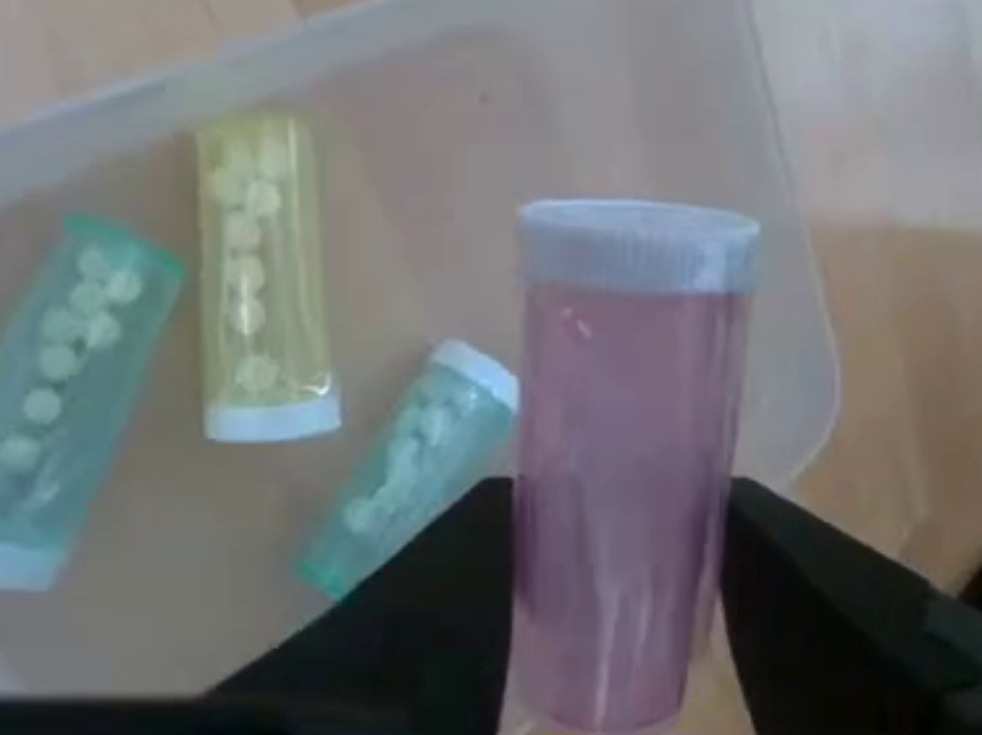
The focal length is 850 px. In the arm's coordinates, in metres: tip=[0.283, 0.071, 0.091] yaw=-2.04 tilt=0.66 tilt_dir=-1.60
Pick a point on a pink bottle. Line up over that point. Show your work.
Pink bottle: at (626, 460)
Where the gripper would land: (338, 410)
Offset right in the picture ≈ -0.013 m, ignoring height (the point only appears right of the landing spot because of the viewpoint)
Offset up in the picture ≈ 0.010 m, ignoring height (the point only appears below the landing spot because of the viewpoint)
Picture right, in the arm's axes = (cos(yaw), sin(yaw)) = (cos(-2.04), sin(-2.04)) = (-0.452, -0.892)
Picture up, in the arm's axes = (-sin(yaw), cos(yaw)) = (0.892, -0.452)
Move = offset right · picture right + offset up · picture up = -0.013 · (-0.452, -0.892) + 0.010 · (0.892, -0.452) = (0.015, 0.007) m
New position = tip + move = (0.283, 0.071) + (0.015, 0.007) = (0.298, 0.078) m
Length of the move = √(0.015² + 0.007²) = 0.017 m
Lined up to begin with (within 0.02 m)? 0.017 < 0.02, so yes
